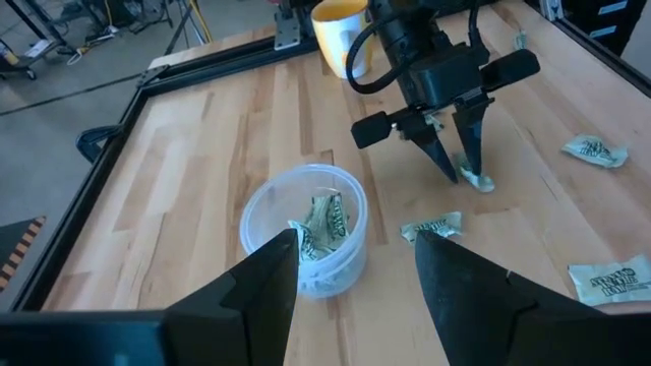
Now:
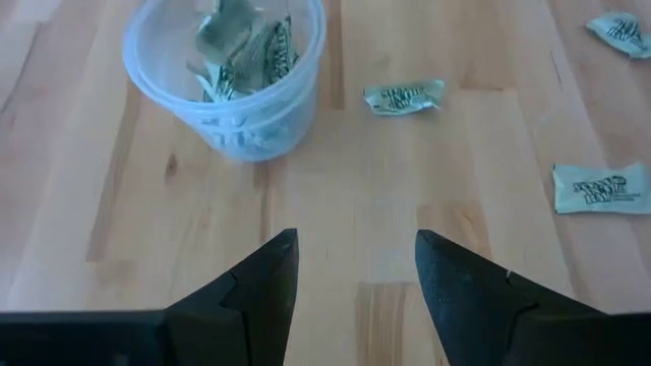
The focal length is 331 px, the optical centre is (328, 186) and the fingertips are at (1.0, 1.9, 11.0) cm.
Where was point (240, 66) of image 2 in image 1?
[314, 232]
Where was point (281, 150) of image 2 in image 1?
[347, 285]
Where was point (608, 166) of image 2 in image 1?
[616, 260]
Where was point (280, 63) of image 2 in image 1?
[338, 225]
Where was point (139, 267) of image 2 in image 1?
out of view
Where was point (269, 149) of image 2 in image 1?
[337, 286]
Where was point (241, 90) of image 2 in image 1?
[318, 248]
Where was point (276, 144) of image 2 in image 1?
[342, 281]
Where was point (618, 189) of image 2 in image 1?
[629, 280]
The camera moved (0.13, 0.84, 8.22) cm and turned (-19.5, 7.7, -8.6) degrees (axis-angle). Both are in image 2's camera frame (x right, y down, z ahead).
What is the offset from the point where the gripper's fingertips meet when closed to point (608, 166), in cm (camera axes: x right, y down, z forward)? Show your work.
Same point in image 1: (616, 260)
Lens distortion: small
Without the rotation = (616, 260) rotated by (19.5, -7.7, 8.6) degrees = (534, 179)
Disparity in x = 534 - 608 = -74 px
Pixels from centre = 534 - 328 = 206 px
Depth = (focal length * move right - pixels from centre * move ahead) / disparity = (331 * 0.13 - 206 * 8.22) / (-74) = (43.03 - 1693.32) / (-74) = -1650.29 / (-74) = 22.3 cm
Right of the camera ~ 19.2 cm
Down from the camera ~ -1.4 cm
Offset = (right, down, depth) - fingertips = (19.2, -1.4, 22.3) - (1.0, 1.9, 11.0) = (18.2, -3.3, 11.3) cm
If I closed now, would that point be between the fingertips? no
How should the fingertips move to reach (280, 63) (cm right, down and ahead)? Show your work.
Same point in image 1: (338, 225)
Lens distortion: small
Without the rotation = (338, 225) rotated by (19.5, -7.7, 8.6) degrees = (295, 109)
Disparity in y = 109 - 63 = 46 px
Pixels from centre = 109 - 186 = -77 px
Depth = (focal length * move down - pixels from centre * move ahead) / disparity = (331 * 0.84 - (-77) * 8.22) / 46 = (278.04 - (-632.94)) / 46 = 910.98 / 46 = 19.8 cm
Right of the camera = (x - centre x) * depth / focal length = (280 - 328) * 19.8 / 331 = -2.9 cm
Down from the camera = (y - centre y) * depth / focal length = (63 - 186) * 19.8 / 331 = -7.4 cm
Offset = (right, down, depth) - fingertips = (-2.9, -7.4, 19.8) - (1.0, 1.9, 11.0) = (-3.9, -9.3, 8.8) cm
If I closed now, would that point be between the fingertips? no
